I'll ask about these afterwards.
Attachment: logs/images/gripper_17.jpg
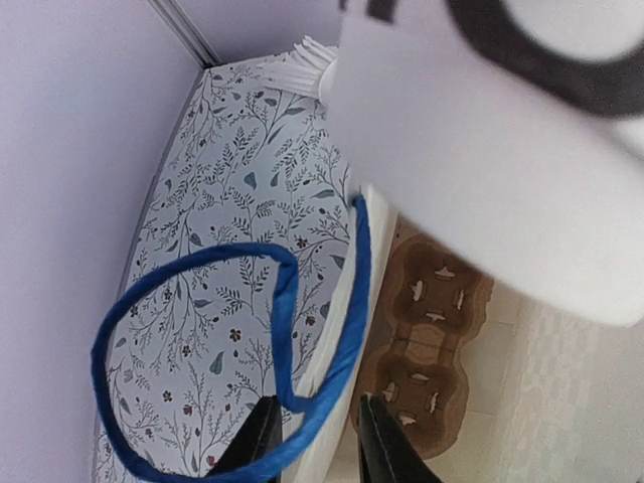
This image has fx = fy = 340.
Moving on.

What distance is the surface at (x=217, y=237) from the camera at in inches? 18.4 in
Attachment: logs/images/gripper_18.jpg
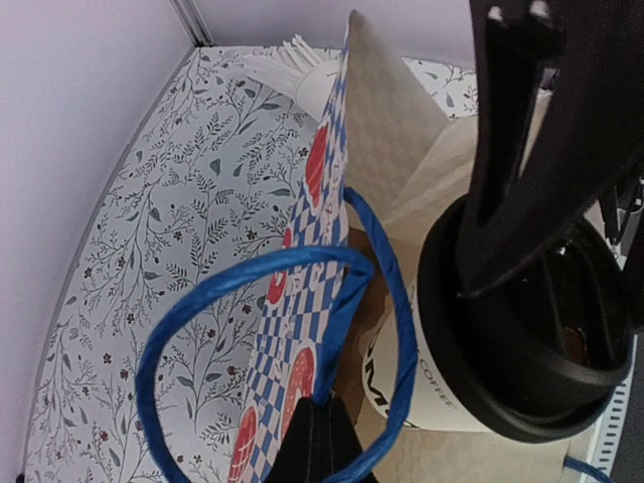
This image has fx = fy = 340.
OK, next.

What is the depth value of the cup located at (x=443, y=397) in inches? 3.5 in
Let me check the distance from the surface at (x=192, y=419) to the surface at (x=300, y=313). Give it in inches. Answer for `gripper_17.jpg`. 8.1 in
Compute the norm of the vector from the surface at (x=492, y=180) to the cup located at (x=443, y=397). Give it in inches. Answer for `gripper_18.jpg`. 2.5 in
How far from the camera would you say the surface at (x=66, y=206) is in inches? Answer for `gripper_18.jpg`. 18.3 in
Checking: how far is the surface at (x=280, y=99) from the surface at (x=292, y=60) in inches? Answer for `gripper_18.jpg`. 2.6 in
